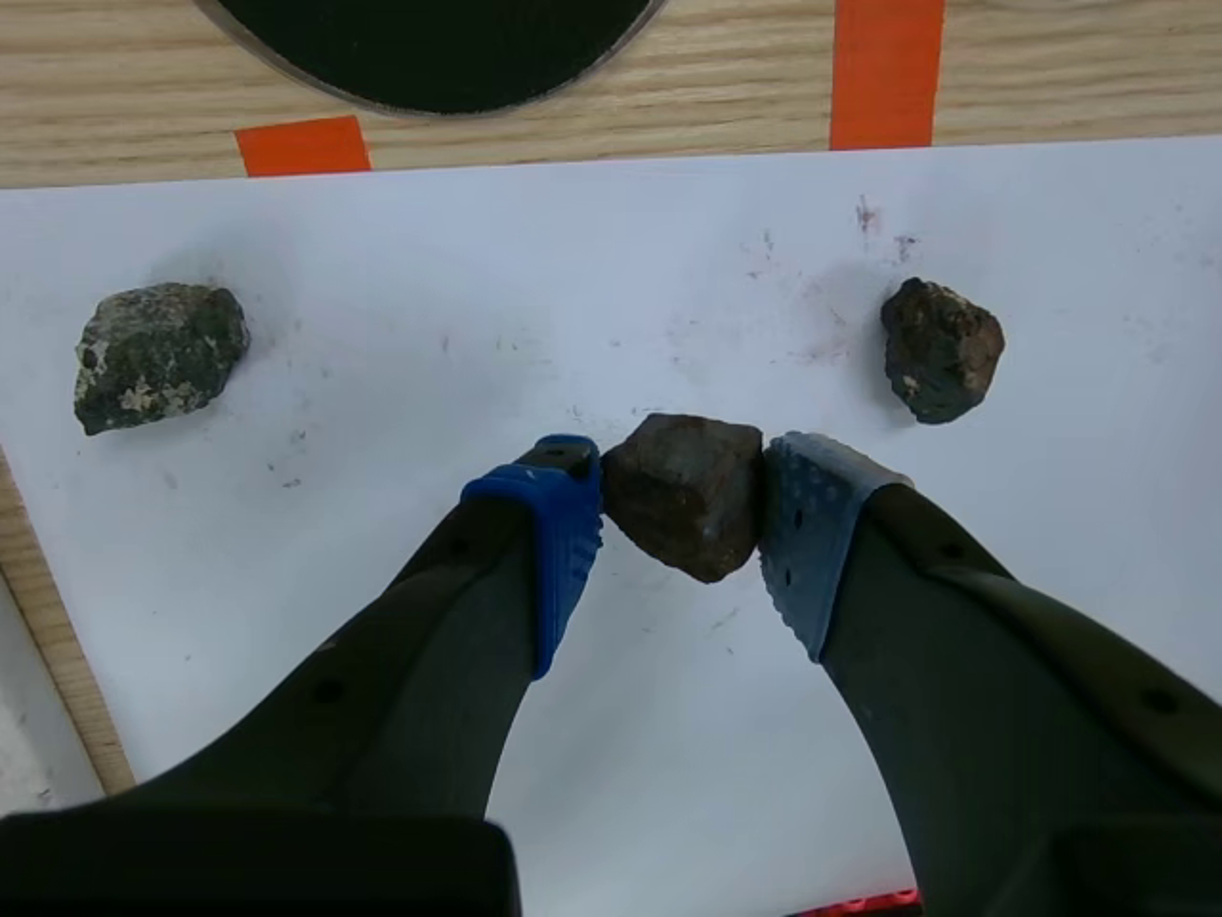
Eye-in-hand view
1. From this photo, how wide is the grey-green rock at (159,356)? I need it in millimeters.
27 mm
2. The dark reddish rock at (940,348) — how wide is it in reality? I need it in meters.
0.022 m
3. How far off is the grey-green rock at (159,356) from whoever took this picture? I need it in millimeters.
114 mm
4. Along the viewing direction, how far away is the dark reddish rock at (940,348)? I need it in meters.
0.134 m
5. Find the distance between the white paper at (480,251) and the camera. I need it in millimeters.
134 mm
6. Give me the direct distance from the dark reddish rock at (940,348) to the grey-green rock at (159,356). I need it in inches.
5.1 in
